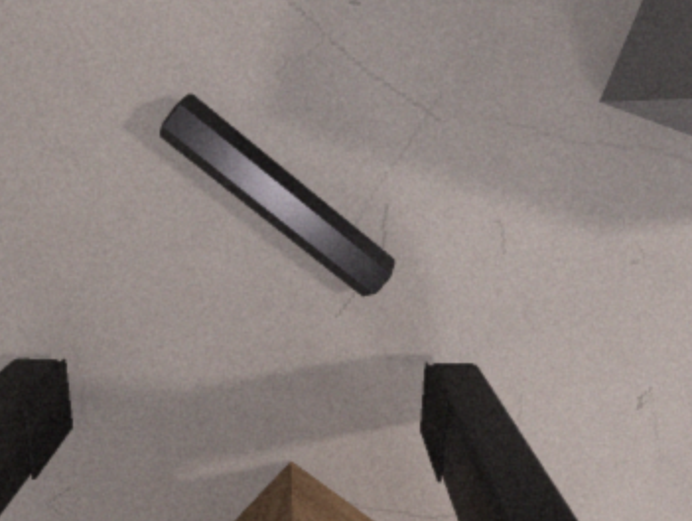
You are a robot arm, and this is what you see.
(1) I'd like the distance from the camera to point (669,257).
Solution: 11 cm
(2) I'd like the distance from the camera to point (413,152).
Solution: 10 cm
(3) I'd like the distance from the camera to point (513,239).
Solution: 10 cm
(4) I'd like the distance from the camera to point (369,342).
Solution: 11 cm
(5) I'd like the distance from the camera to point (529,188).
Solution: 10 cm
